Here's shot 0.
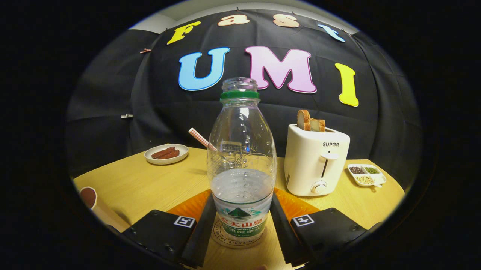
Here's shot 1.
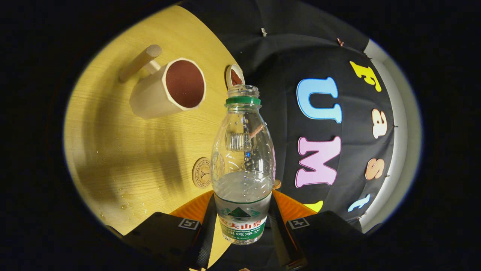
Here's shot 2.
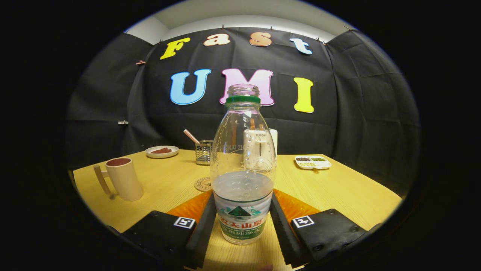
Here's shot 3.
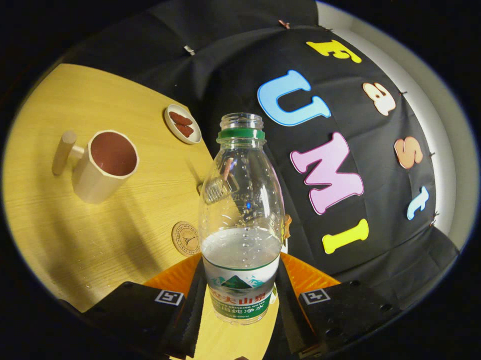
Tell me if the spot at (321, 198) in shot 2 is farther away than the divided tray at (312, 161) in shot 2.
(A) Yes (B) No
(B) No
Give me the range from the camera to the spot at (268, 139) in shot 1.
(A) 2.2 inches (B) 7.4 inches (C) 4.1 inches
(C) 4.1 inches
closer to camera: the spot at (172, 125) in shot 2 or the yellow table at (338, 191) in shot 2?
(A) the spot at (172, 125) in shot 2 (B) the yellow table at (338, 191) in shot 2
(B) the yellow table at (338, 191) in shot 2
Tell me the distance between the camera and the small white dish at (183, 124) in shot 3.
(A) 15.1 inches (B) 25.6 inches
(B) 25.6 inches
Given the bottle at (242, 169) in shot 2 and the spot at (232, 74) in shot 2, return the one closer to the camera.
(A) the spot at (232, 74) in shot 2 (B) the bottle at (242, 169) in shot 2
(B) the bottle at (242, 169) in shot 2
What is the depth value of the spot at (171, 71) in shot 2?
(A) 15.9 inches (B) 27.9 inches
(B) 27.9 inches
